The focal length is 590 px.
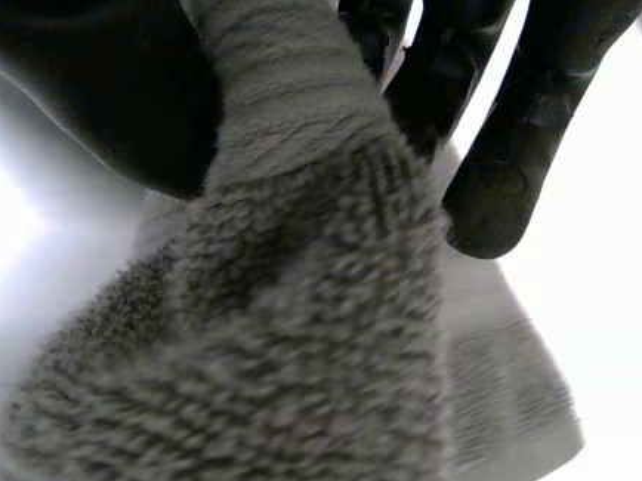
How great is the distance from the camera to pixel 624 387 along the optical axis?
1.066ft

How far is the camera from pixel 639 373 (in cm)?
33.7

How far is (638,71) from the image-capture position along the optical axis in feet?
1.789

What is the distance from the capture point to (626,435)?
0.303 metres

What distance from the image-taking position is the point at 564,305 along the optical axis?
34.0 centimetres

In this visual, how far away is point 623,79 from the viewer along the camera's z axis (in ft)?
1.702
